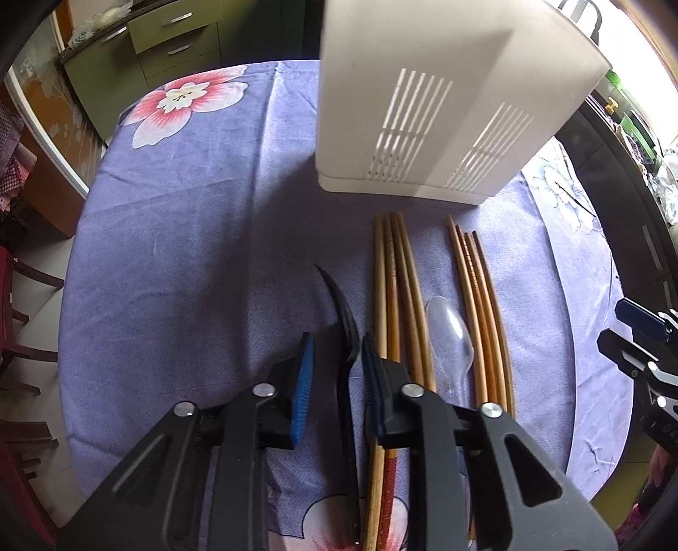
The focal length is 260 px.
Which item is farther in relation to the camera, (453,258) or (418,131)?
(453,258)

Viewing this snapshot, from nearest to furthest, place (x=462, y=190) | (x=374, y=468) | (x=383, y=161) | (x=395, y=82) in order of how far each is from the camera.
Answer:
(x=395, y=82)
(x=374, y=468)
(x=383, y=161)
(x=462, y=190)

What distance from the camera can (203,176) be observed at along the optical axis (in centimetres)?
16.5

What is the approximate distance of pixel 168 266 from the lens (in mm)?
141

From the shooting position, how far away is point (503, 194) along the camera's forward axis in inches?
7.71

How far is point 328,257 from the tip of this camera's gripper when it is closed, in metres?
0.052

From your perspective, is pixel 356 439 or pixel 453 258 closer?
pixel 356 439

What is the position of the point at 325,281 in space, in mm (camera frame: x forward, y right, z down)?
(149, -6, 2)

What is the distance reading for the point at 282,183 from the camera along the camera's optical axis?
16.8 centimetres

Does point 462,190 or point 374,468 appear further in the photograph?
point 462,190

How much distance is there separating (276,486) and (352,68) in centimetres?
20.4

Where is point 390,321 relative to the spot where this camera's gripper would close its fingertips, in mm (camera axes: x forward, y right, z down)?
(13, 31, -10)

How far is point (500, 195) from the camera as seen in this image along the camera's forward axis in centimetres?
19.5

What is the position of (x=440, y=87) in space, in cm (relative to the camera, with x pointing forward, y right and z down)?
(8.6, 4.6, -8.4)

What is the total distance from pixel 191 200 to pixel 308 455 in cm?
17.8

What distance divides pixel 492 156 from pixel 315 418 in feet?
0.596

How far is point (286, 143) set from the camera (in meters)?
0.182

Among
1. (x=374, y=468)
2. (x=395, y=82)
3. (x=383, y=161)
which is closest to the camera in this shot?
(x=395, y=82)

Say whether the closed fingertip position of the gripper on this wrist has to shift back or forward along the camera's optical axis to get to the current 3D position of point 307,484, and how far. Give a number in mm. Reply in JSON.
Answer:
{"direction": "back", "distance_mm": 22}

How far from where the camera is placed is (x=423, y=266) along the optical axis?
160mm

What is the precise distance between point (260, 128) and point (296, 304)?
15.1 centimetres

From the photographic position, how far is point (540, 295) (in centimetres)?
16.5

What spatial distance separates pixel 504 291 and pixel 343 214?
0.129 meters

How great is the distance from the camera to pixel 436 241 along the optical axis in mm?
168

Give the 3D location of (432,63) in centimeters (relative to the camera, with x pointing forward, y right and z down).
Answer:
(7.4, 3.9, -8.7)

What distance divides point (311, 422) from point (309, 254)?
95 mm

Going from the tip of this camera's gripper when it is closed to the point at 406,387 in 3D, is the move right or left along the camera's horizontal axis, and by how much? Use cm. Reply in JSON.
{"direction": "right", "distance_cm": 2.3}
